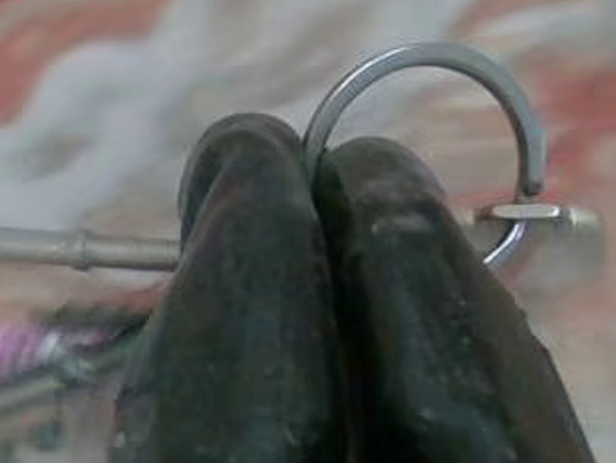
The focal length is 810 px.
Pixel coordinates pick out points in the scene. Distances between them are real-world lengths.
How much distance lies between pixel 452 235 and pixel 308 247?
0.014 meters

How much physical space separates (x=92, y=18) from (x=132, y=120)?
2.6cm

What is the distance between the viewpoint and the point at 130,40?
15.9 cm

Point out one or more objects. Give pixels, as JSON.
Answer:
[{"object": "keys", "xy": [38, 344]}, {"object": "thin silver key ring", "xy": [436, 126]}]

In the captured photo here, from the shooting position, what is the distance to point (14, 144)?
6.90 inches

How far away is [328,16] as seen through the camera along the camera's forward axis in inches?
6.25

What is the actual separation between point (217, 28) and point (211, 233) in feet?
0.327

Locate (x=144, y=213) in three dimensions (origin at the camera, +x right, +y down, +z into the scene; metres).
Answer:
(-0.040, -0.005, 0.193)

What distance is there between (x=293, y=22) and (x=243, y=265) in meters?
0.107

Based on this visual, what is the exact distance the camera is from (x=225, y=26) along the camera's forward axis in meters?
0.159

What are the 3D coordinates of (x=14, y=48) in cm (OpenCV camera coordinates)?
(-5.9, -3.7, 15.8)

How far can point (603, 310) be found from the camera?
238 millimetres

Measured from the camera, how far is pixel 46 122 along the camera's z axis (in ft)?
0.564

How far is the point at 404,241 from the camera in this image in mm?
68

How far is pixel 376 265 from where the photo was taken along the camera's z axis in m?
0.066
